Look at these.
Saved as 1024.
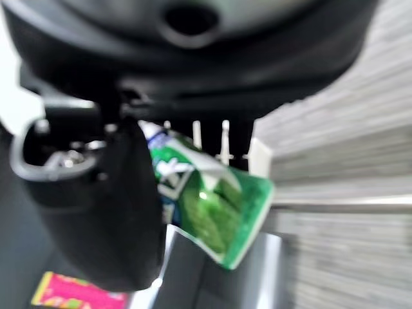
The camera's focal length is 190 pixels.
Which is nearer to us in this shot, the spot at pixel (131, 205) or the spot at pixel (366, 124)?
the spot at pixel (131, 205)
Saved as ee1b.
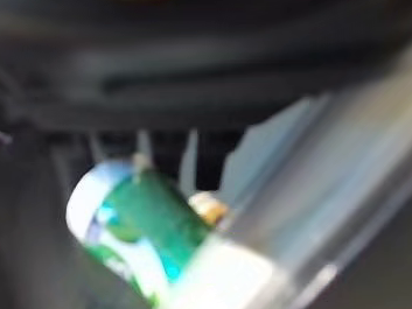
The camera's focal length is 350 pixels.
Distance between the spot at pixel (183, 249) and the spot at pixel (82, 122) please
approx. 70 millimeters
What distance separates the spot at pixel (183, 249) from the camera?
approx. 121 millimeters
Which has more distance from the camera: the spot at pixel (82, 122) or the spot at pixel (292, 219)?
the spot at pixel (292, 219)
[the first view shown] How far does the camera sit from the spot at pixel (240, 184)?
approx. 88 millimeters
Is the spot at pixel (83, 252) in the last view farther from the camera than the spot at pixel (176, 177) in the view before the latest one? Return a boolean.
true
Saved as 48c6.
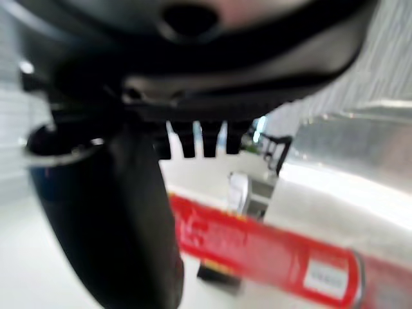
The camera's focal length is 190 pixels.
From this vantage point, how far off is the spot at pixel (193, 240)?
approx. 155 millimeters
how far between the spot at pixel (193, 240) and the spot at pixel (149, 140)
approx. 107 millimeters
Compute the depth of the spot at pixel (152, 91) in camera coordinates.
approx. 57 millimeters
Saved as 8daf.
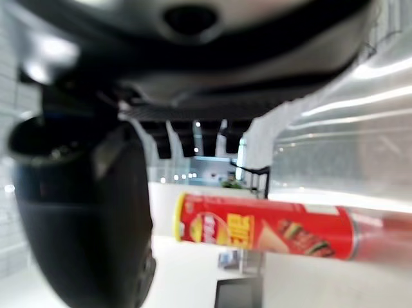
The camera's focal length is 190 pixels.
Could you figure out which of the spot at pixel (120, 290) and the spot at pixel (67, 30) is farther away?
the spot at pixel (120, 290)
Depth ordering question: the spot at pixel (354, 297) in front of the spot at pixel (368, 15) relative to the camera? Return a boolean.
false
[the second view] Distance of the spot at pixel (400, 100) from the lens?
approx. 80 millimeters
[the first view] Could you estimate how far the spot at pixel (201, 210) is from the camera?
approx. 86 millimeters
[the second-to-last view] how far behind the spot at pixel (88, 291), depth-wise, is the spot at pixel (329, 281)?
approx. 69 millimeters
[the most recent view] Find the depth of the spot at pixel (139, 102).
approx. 67 millimeters
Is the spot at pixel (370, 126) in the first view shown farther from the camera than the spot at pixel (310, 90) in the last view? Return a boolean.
true
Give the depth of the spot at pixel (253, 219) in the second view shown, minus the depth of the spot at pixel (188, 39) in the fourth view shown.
45 millimeters
